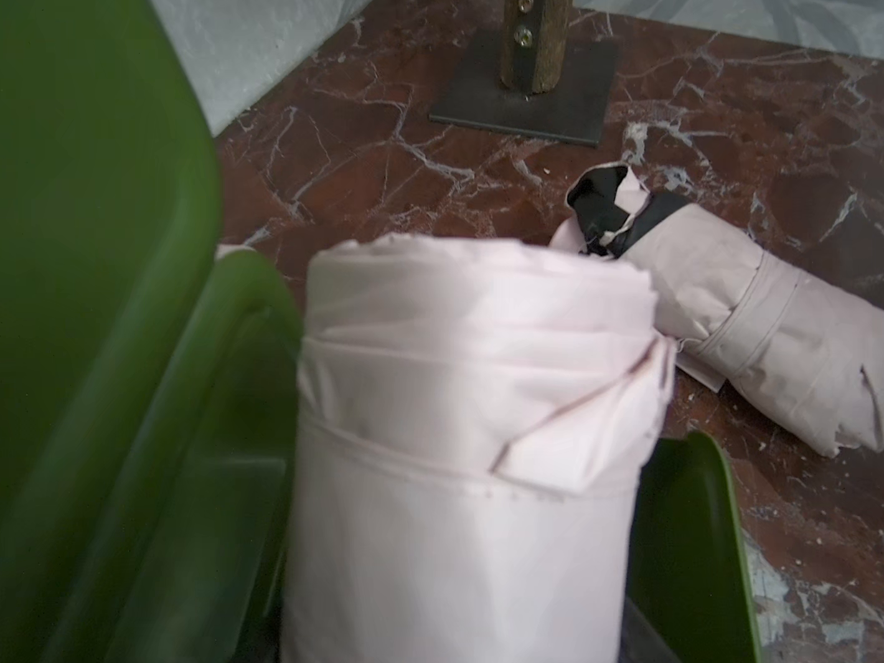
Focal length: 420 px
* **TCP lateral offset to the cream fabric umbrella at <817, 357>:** Right: 6.2 in
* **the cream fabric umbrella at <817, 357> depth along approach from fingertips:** 3.8 in
